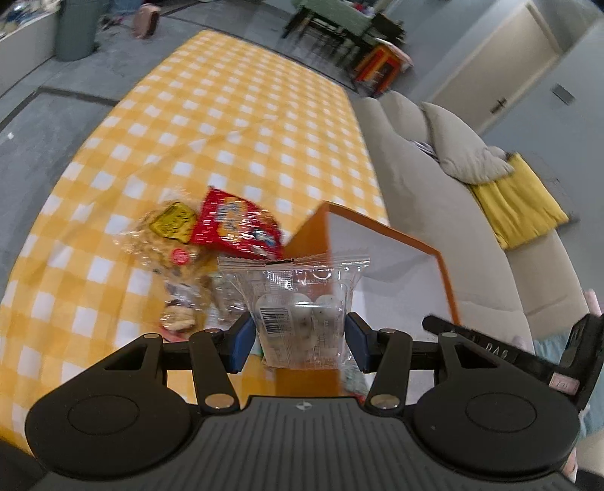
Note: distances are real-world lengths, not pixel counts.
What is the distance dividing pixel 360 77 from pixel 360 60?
1.492ft

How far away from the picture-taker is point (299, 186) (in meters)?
0.48

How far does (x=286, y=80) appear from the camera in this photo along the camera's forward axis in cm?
73.0

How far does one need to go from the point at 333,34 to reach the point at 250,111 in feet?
11.64

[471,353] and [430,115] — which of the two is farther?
[430,115]

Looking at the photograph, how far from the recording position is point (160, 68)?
0.47m

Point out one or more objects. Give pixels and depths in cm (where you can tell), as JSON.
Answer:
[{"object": "orange box", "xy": [381, 261], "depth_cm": 40.5}, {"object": "clear snack bag", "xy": [298, 306]}]

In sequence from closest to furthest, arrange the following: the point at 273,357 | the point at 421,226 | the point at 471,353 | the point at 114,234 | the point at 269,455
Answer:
the point at 269,455
the point at 471,353
the point at 273,357
the point at 114,234
the point at 421,226

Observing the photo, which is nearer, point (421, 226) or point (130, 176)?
point (130, 176)

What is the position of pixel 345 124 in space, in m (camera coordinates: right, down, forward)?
(0.124, -0.368, 0.747)

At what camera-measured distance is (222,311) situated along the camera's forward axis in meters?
0.26

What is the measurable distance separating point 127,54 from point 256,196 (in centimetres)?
153.2

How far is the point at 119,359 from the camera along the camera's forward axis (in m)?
0.07

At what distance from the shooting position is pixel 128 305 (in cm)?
24.6

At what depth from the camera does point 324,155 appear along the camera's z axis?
1.908 feet

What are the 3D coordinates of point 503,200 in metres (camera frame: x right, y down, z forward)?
(0.868, -0.221, 0.982)

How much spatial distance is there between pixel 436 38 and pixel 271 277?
10.029 feet

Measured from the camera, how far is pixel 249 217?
344 millimetres
